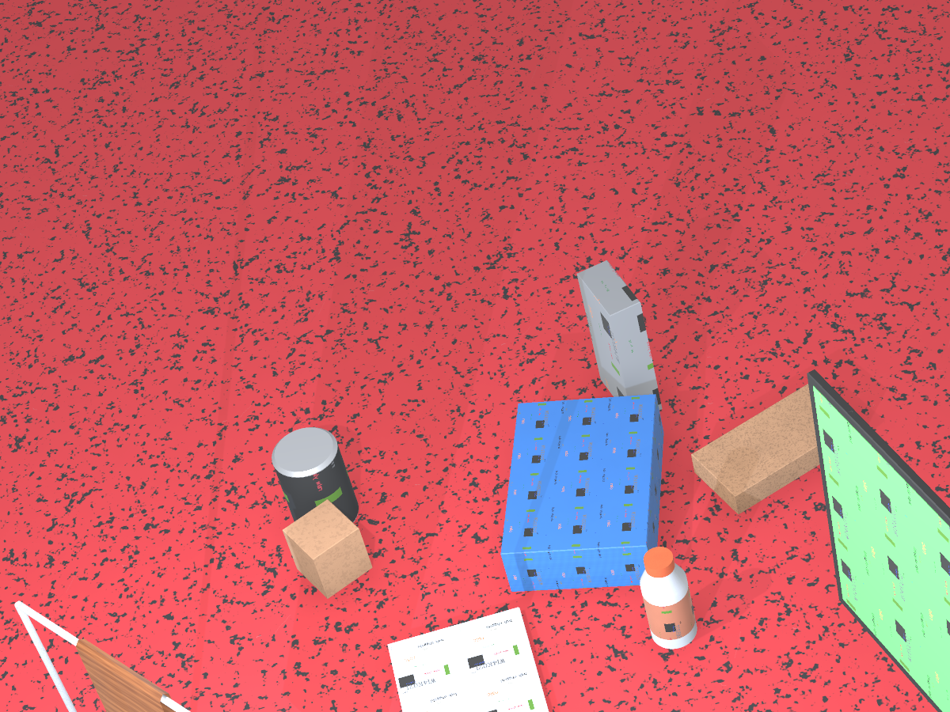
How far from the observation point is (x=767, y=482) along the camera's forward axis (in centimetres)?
257.6

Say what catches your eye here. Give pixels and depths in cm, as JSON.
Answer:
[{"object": "can", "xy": [313, 472], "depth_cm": 259.9}]

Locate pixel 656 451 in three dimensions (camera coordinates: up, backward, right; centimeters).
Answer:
(-10.4, -261.7, 19.8)

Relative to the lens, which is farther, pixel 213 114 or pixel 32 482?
pixel 213 114

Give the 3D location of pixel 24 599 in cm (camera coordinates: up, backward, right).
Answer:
(-27.3, -269.8, -50.6)

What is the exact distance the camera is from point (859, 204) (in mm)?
2893

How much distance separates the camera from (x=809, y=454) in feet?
8.491

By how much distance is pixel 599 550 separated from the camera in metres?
2.502

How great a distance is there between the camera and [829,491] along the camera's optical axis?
2.175 metres

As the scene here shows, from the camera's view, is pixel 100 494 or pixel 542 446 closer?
pixel 542 446

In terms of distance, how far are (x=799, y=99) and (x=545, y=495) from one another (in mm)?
760

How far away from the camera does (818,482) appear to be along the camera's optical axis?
259.1cm

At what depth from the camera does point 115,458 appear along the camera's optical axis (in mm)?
2832

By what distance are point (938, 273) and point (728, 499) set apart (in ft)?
1.362

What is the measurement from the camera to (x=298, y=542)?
2.585 metres

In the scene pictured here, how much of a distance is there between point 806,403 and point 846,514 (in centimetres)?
48.4

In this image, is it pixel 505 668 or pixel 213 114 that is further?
pixel 213 114

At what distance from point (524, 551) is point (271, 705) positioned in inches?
12.21
